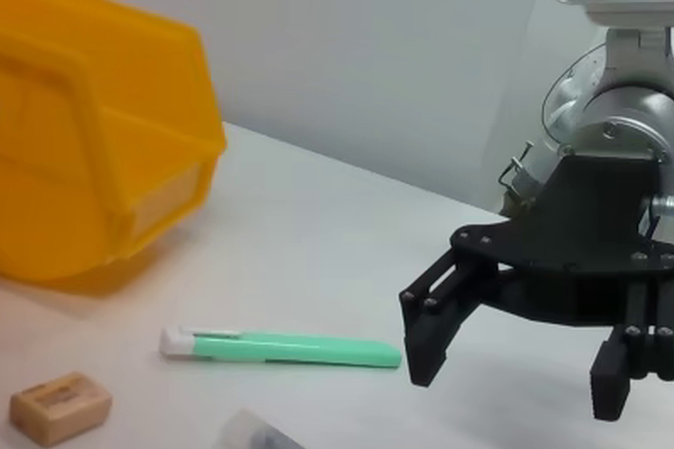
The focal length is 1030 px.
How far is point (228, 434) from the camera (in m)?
0.42
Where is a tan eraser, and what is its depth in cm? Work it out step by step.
Position in the image: (63, 407)
Endpoints: (14, 426), (107, 392)
Span in pixels = √((107 − 14)² + (426 − 392)²) = 99 px
Physical span ≈ 3.6 cm
Distance from the camera = focal length × physical span ÷ span in pixels = 1030 × 3.6 ÷ 99 = 37.5 cm
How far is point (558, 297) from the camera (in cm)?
39.2
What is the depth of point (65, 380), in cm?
40.6
